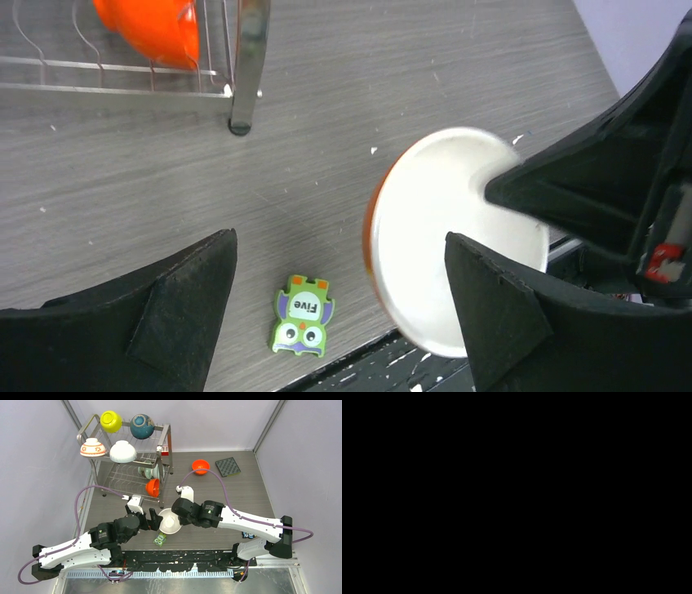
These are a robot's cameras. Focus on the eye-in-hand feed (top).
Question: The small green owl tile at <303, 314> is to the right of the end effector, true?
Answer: Nope

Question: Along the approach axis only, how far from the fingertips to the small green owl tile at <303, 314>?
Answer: 1.7 inches in the pointing direction.

